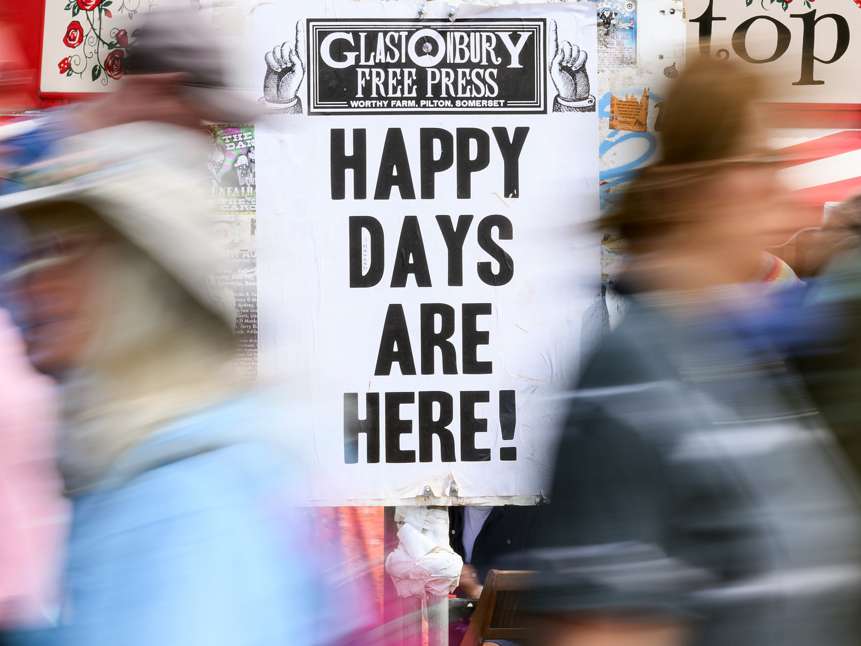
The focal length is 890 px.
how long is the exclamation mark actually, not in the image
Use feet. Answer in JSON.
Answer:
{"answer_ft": 0.4}
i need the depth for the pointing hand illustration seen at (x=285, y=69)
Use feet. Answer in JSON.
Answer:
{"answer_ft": 4.6}
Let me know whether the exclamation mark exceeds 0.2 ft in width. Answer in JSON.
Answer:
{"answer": false}
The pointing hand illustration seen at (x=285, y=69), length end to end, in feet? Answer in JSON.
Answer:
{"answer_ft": 0.4}
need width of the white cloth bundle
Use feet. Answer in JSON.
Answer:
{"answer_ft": 0.4}
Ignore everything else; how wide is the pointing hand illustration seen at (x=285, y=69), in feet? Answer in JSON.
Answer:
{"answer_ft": 0.2}
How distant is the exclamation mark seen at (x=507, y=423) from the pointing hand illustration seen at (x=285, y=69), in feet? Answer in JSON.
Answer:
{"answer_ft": 2.2}
